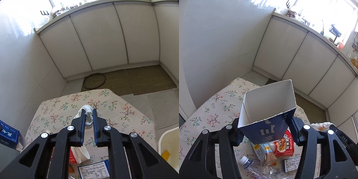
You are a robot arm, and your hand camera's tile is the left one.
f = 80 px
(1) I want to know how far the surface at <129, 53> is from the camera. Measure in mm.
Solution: Estimated at 718 mm.
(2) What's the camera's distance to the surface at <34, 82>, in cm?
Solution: Roughly 63.5 cm from the viewpoint.
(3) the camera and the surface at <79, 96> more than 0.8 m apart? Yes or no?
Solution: no
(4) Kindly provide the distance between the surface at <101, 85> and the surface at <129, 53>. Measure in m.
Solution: About 0.427 m apart.
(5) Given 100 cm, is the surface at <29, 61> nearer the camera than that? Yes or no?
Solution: yes
